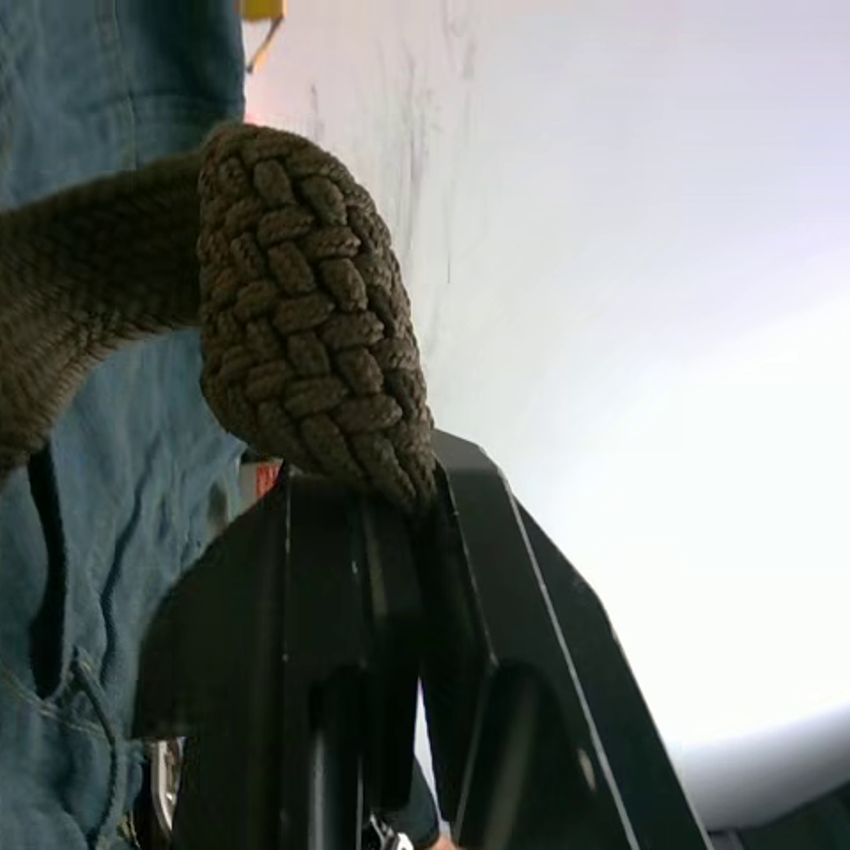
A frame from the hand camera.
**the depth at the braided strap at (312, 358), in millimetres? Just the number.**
75

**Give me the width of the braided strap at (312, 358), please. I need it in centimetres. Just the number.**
2.5

